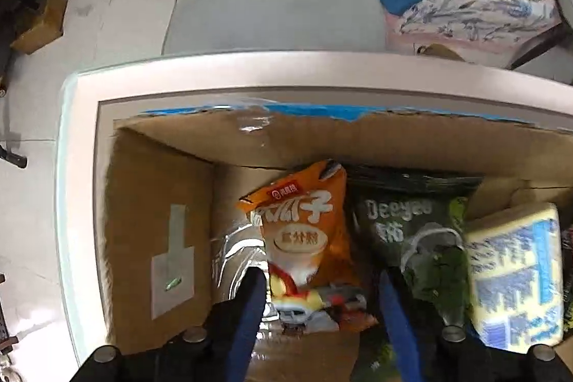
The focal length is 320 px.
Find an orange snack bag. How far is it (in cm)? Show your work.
Pixel: (317, 290)
Edge pixels: (287, 176), (340, 328)
Span in pixels = sqrt((340 - 287)^2 + (328 - 176)^2) = 161 px
Real span ≈ 7.4 cm
Depth = focal length * real span / span in pixels = 320 * 7.4 / 161 = 14.7 cm
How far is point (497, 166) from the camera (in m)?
0.15
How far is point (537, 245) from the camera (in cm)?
13.9
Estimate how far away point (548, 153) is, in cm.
11.0
